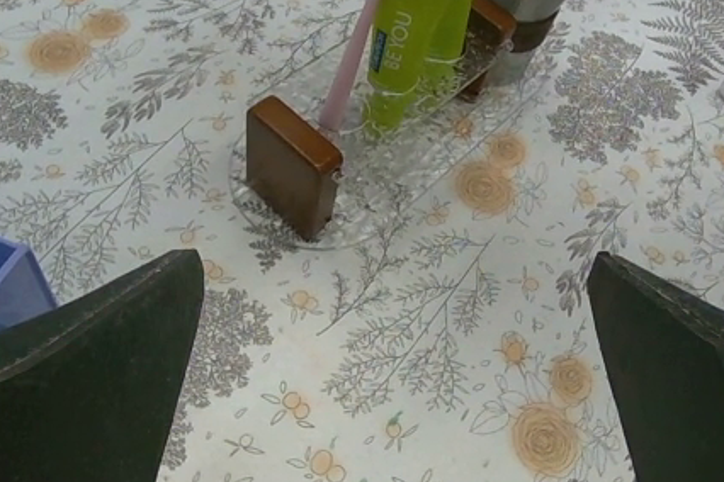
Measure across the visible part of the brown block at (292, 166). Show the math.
Real size ≈ 6.6 cm
Edge pixels: (247, 123), (331, 204)
Size in pixels = √((331 − 247)² + (204 − 123)²) = 117 px
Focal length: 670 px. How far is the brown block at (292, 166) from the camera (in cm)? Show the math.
Depth = focal length × real size ÷ size in pixels = 670 × 6.6 ÷ 117 = 37.8 cm
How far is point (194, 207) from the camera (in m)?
0.42
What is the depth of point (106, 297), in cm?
11.0
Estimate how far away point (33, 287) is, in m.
0.33
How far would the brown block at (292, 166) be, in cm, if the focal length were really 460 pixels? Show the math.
Depth = focal length × real size ÷ size in pixels = 460 × 6.6 ÷ 117 = 25.9 cm
